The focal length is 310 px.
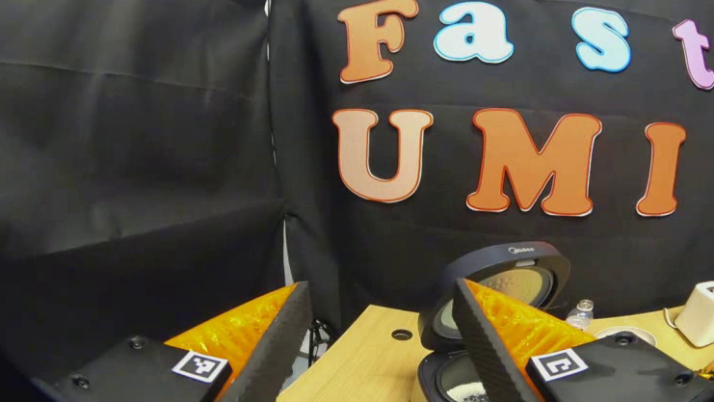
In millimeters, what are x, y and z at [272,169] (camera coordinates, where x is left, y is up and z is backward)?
(298, 120, -1046)

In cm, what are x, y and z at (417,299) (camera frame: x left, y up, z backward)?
(-19.6, -38.1, -97.9)

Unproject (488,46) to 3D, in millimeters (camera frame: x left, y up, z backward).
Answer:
(-368, 480, -704)

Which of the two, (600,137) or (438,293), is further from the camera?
(600,137)

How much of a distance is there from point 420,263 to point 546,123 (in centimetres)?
59.8

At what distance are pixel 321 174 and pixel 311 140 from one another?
0.136m

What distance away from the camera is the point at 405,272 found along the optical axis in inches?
38.34

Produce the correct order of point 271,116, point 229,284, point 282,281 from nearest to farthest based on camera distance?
point 229,284 < point 271,116 < point 282,281

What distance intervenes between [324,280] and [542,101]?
1029 mm

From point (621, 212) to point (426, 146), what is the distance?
626mm

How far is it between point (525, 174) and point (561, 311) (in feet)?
1.705

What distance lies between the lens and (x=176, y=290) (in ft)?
2.184

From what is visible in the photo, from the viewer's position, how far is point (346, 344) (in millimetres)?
726

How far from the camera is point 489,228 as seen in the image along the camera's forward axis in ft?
2.655

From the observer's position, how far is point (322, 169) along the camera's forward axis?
1051mm

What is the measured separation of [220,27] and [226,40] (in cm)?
5.3

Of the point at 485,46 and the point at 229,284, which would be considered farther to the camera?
the point at 229,284

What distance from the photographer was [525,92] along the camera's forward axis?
2.257 feet

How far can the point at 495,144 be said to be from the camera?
0.748 metres

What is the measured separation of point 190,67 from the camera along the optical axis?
0.667m

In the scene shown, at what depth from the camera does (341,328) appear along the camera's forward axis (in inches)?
49.07

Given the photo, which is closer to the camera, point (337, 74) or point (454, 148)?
point (454, 148)

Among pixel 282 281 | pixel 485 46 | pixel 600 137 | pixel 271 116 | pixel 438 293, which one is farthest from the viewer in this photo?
pixel 282 281
